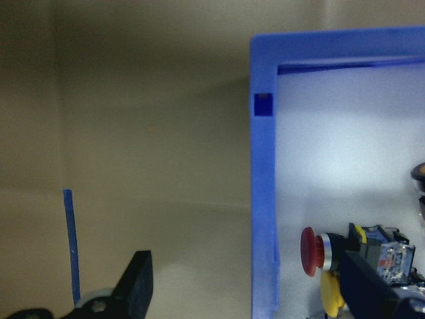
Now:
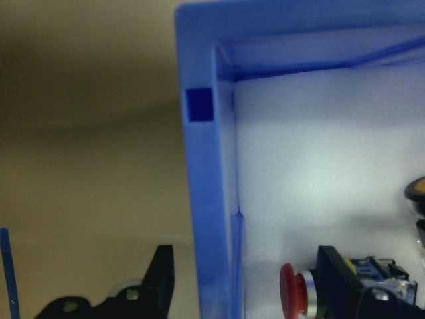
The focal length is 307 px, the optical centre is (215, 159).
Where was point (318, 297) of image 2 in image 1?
[333, 254]
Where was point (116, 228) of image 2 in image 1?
[163, 194]
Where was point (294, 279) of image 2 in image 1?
[314, 240]
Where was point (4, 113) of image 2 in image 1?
[73, 94]
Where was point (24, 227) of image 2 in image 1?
[86, 190]
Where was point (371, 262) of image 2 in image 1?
[379, 229]
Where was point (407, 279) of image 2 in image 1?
[407, 243]
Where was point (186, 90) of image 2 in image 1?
[254, 94]
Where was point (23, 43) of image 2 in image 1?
[91, 34]
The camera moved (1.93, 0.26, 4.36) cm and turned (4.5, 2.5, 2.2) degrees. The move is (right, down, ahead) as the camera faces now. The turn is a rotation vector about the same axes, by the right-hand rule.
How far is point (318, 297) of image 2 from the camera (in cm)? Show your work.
Match in image 1: (333, 254)
Lens distortion: small
Corrected for the turn = (333, 254) rotated by (-4.5, -2.5, -2.2) degrees = (325, 275)
Shift in y = 275 - 297 = -22 px
Pixels from centre = 275 - 159 = 116 px
Depth = (focal length × move down - pixels from centre × move ahead) / shift = (307 × 0.26 - 116 × 4.36) / (-22) = (79.82 - 505.76) / (-22) = -425.94 / (-22) = 19.4 cm
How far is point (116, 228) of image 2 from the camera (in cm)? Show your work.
Match in image 1: (163, 194)
Lens distortion: small
Corrected for the turn = (163, 194) rotated by (-4.5, -2.5, -2.2) degrees = (150, 221)
Shift in x = 150 - 116 = 34 px
Pixels from centre = 150 - 215 = -65 px
Depth = (focal length × move right - pixels from centre × move ahead) / shift = (307 × 1.93 - (-65) × 4.36) / 34 = (592.51 - (-283.4)) / 34 = 875.91 / 34 = 25.8 cm
